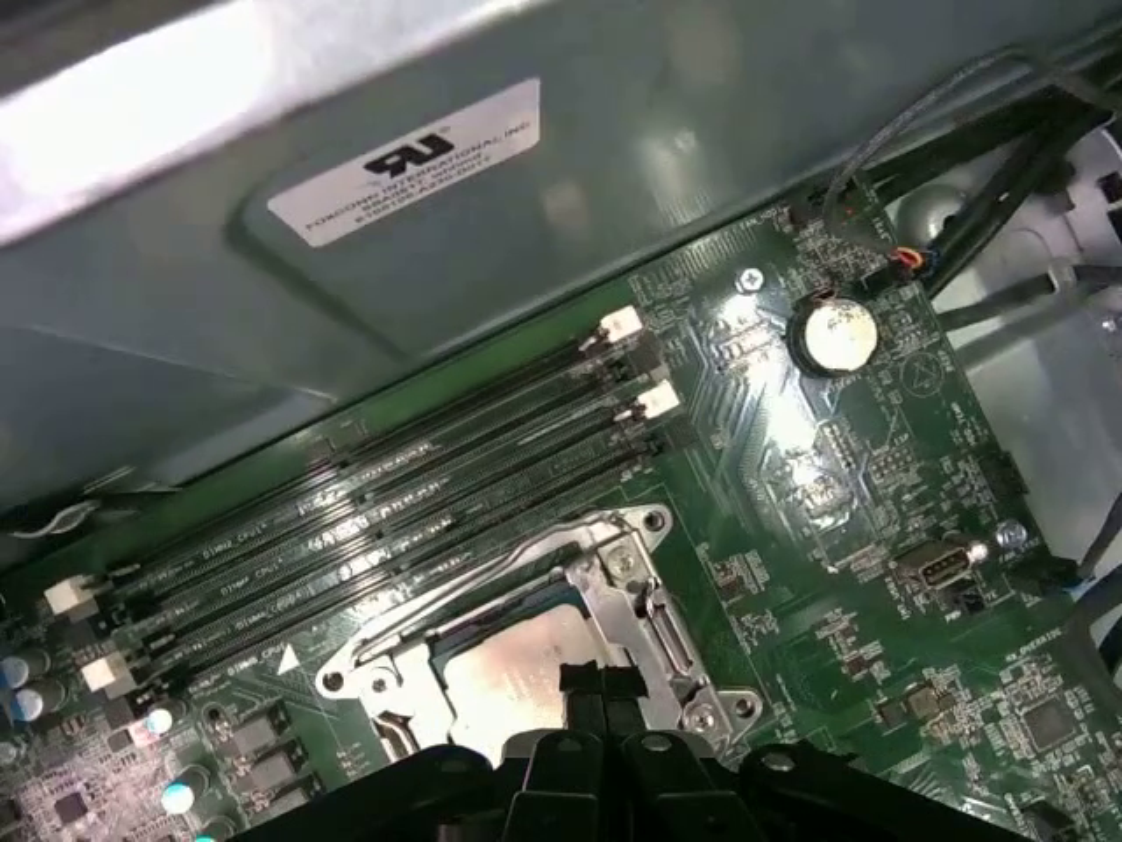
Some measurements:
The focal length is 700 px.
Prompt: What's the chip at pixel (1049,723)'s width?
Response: 1.3 cm

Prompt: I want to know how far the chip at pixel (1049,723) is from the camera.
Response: 19.3 cm

